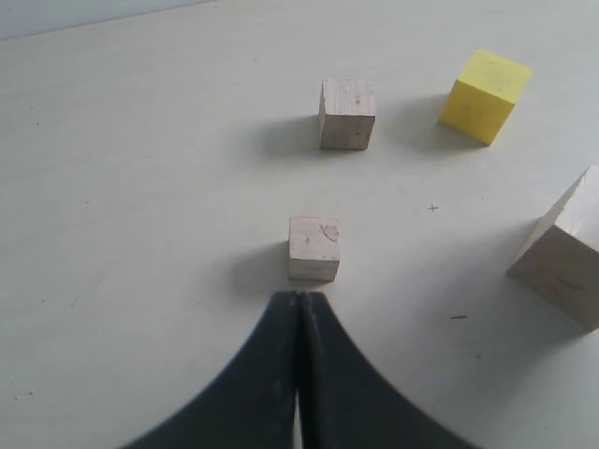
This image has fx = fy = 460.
The distance between the lens and the cube seen at (x=488, y=89) is 444 mm.
The span of the cube seen at (x=488, y=89) from edge to edge is 59 mm.
